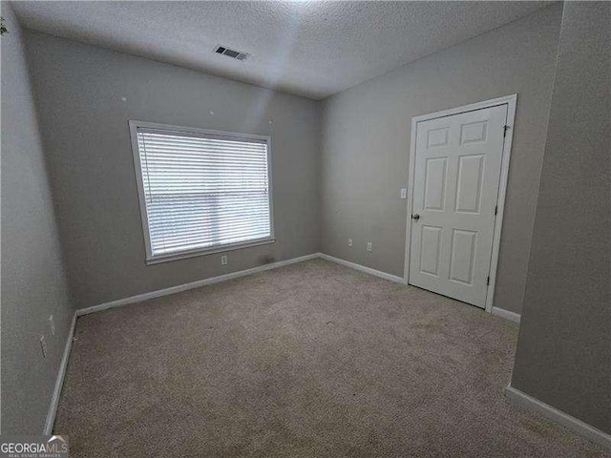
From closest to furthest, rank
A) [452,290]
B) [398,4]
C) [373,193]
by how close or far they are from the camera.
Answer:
[398,4] < [452,290] < [373,193]

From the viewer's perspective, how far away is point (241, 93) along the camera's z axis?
11.2ft

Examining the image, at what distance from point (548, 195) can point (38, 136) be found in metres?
3.66

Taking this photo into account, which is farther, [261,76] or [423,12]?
[261,76]

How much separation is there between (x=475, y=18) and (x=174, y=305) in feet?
12.9

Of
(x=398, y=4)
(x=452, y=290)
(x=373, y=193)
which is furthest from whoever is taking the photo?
(x=373, y=193)

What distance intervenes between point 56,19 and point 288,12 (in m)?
1.86

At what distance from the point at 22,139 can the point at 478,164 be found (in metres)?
3.68

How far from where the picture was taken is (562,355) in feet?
4.52

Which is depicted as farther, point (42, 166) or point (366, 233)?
point (366, 233)

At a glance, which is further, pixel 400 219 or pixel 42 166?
pixel 400 219

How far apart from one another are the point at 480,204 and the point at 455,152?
0.60 metres

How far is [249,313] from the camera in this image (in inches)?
105

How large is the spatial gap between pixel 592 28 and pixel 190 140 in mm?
3306

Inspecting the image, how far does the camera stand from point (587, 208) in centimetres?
125

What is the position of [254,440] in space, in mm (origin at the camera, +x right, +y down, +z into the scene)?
(-263, 1087, 1340)

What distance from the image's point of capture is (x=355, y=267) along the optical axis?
3.99 m

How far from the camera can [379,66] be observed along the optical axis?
119 inches

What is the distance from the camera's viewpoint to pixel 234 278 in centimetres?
366

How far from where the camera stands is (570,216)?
1296mm

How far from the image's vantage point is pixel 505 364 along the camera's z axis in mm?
1852

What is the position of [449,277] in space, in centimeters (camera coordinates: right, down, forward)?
(162, 54, 293)

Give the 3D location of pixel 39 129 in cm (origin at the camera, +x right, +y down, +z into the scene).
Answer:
(-233, -87, 228)
